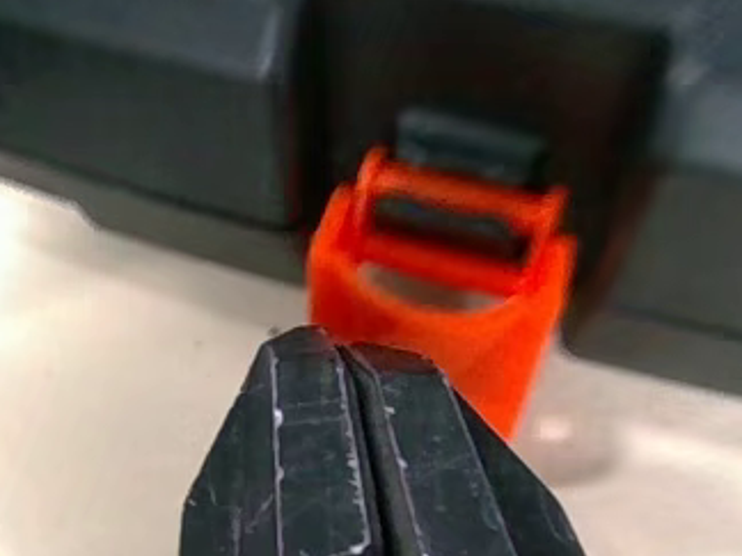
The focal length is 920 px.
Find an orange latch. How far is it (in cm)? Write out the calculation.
Position in the image: (438, 278)
Endpoints: (314, 229), (557, 325)
Size in pixels = √((557 − 314)² + (325 − 229)²) = 261 px
Actual size ≈ 2.7 cm
Depth = focal length × actual size ÷ size in pixels = 920 × 2.7 ÷ 261 = 9.5 cm
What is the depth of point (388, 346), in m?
0.10
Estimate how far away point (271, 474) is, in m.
0.07
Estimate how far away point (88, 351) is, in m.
0.15
